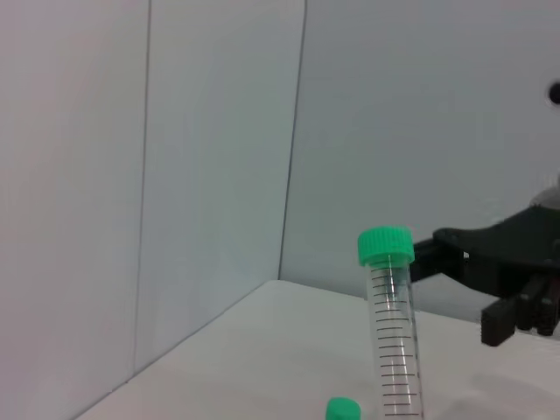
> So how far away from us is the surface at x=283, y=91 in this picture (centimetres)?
81.1 centimetres.
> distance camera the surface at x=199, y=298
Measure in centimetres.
66.2 centimetres.
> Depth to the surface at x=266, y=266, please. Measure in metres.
0.867 metres.
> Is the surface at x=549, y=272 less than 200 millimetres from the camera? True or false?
False.
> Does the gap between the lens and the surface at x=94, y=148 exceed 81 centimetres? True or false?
False.
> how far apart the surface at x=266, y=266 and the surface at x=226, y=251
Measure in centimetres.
16.6 centimetres.
